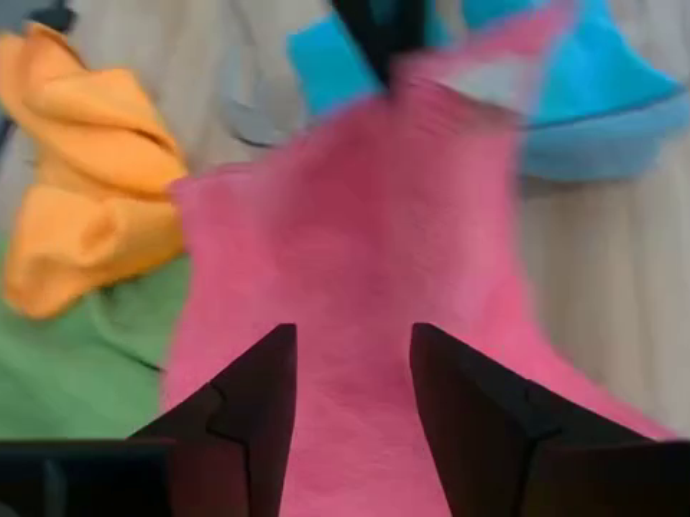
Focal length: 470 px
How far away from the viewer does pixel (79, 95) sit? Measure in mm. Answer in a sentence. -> I'd estimate 350 millimeters.
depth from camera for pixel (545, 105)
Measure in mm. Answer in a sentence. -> Pixel (545, 105) sits about 257 millimeters away.
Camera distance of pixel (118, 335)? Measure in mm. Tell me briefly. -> Maybe 281 millimeters.
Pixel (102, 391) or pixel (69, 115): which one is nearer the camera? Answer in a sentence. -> The closer one is pixel (102, 391).
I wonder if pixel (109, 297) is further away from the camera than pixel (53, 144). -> no
